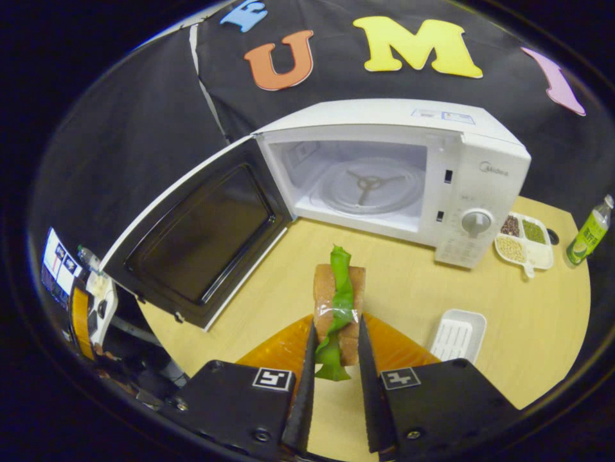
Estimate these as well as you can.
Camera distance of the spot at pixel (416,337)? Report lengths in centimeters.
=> 24.0 centimeters.
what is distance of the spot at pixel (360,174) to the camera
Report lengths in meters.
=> 0.528 meters.
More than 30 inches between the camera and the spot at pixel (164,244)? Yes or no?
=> No.
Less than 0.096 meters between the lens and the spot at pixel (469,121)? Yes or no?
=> No.
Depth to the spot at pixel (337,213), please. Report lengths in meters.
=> 0.436 meters.
